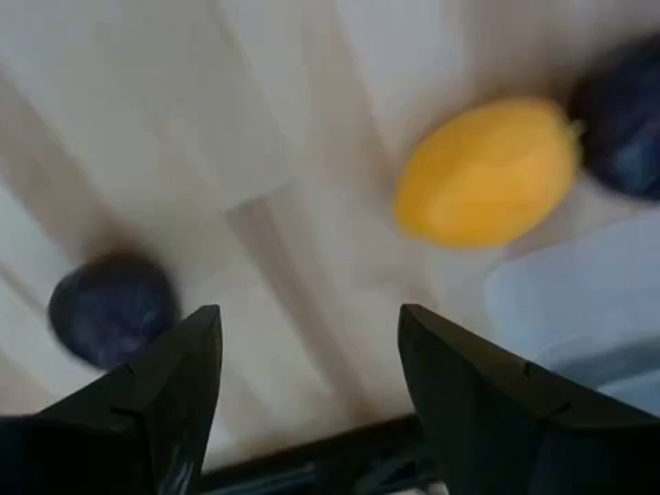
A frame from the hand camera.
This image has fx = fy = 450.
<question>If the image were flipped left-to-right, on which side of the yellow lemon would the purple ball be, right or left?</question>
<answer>right</answer>
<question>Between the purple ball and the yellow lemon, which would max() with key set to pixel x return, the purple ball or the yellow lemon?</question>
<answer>the yellow lemon</answer>
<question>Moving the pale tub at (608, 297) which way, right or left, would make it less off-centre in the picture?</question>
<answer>left</answer>
